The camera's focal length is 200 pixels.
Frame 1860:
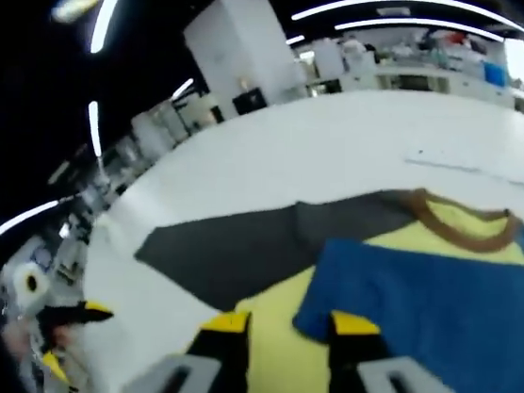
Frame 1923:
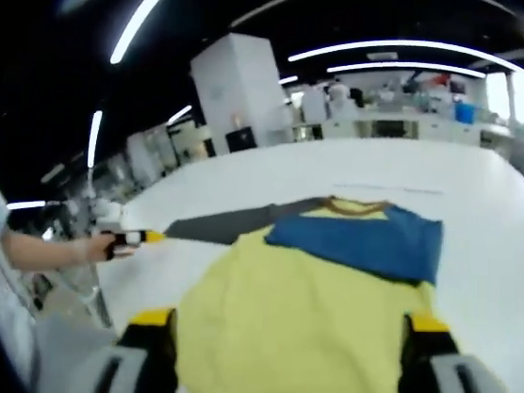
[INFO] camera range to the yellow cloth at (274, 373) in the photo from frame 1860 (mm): 95
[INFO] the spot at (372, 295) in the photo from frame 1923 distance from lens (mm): 182
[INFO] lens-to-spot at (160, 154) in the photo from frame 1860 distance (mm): 4679
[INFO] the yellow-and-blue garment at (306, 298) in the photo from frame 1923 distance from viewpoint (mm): 212
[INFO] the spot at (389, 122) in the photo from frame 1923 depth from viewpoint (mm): 2546
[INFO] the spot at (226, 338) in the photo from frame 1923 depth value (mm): 188
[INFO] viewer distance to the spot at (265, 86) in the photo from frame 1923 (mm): 2832
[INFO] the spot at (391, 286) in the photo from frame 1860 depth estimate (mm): 111
